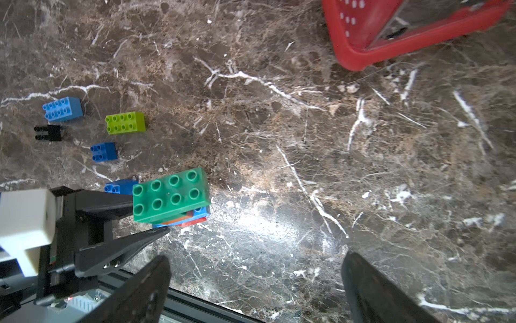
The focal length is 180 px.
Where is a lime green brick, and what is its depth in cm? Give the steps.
Position in the image: (125, 122)
Edges: (107, 124), (145, 121)
Size in pixels = sqrt((145 - 107)**2 + (124 - 121)**2) = 38 px
True size ~ 7.0 cm
Distance from the camera = focal length * true size / size in pixels = 180 * 7.0 / 38 = 33.2 cm
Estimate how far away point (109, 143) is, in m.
0.347
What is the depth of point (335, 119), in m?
0.271
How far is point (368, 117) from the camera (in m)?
0.262
